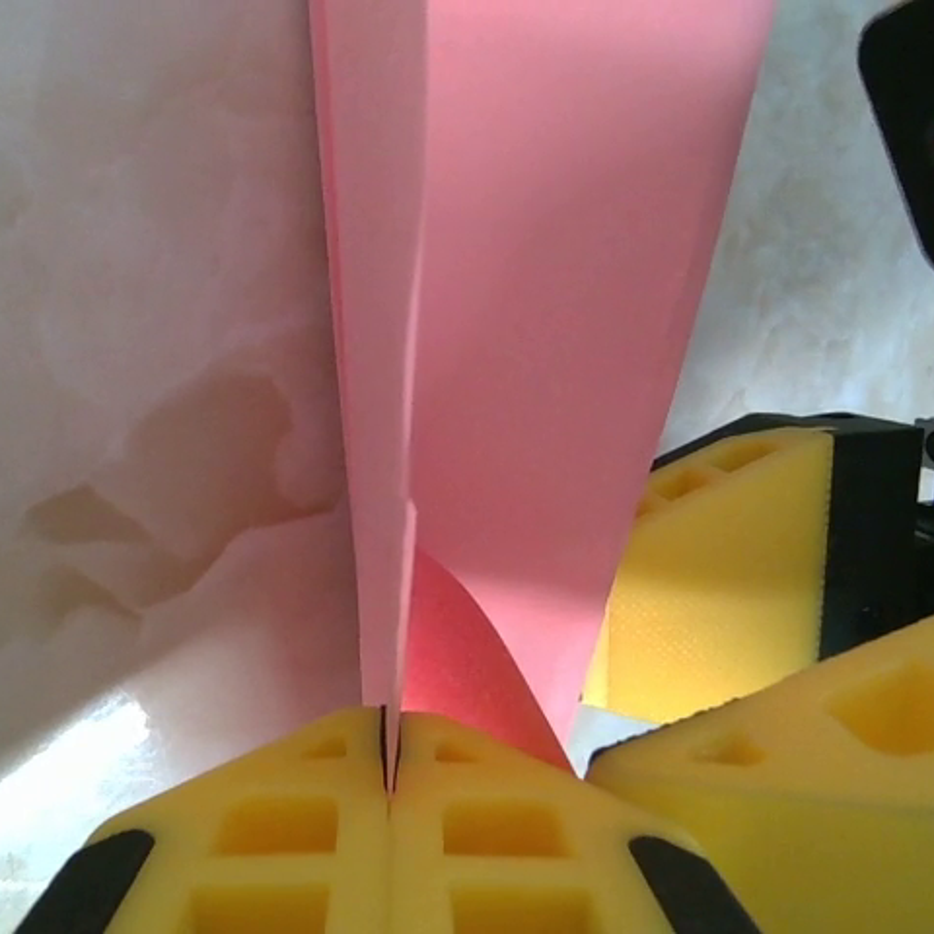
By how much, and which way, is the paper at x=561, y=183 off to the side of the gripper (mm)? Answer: 23 millimetres to the right.
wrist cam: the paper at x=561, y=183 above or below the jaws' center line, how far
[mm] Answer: 61 millimetres up.
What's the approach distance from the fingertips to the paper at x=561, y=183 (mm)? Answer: 45 millimetres.
